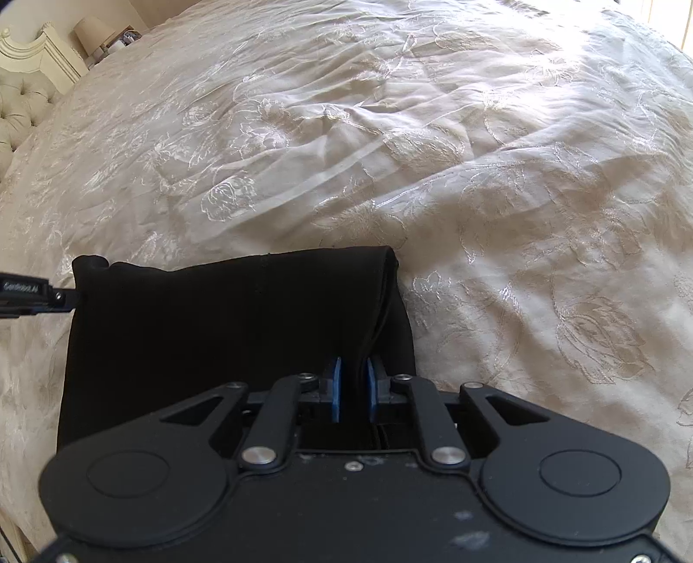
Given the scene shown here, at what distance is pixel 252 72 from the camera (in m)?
0.36

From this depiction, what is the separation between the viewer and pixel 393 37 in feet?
1.05

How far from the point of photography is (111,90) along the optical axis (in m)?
0.65

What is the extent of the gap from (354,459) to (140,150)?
0.49 meters

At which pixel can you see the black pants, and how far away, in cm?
[225,329], 17.1 cm

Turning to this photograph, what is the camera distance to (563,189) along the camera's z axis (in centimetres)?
18.2

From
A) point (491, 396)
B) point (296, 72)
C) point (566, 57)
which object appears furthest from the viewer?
point (296, 72)

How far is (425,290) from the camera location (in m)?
0.19

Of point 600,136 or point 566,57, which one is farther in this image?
point 566,57

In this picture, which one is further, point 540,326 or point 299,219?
point 299,219

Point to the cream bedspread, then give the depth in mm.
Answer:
(476, 152), 216 mm

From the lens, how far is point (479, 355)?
0.17 m

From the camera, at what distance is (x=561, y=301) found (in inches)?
6.44

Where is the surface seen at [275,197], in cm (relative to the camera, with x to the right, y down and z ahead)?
(-6.4, -6.7, 24.5)

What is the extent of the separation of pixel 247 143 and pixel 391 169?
158mm

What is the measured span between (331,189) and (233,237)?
0.09 meters

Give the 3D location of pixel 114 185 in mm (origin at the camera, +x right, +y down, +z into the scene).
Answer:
(-339, -135, 346)

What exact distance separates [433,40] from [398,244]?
0.937 feet

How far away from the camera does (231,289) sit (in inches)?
6.85
